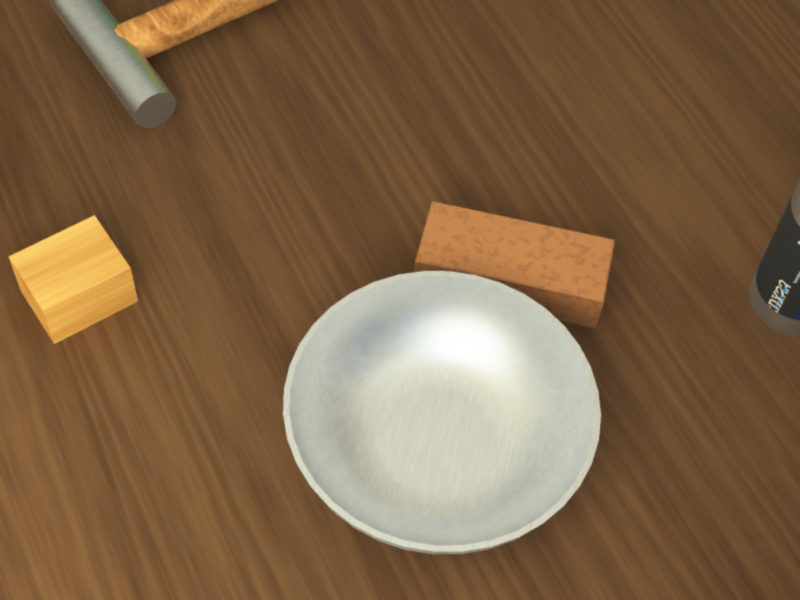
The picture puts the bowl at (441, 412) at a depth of 70 centimetres.
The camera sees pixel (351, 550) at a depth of 66 centimetres.
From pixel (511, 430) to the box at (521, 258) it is 9 centimetres.
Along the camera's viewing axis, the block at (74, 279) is 70 centimetres out.
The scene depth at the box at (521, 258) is 72 centimetres.
